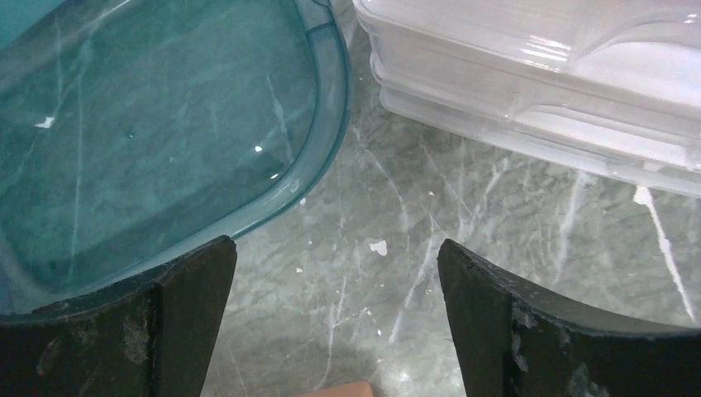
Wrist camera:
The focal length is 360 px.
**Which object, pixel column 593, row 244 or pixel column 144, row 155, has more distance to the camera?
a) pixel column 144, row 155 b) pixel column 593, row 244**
a) pixel column 144, row 155

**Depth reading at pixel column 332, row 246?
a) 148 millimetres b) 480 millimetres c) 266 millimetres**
c) 266 millimetres

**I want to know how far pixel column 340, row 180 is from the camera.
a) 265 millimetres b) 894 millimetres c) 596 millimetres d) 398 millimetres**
a) 265 millimetres

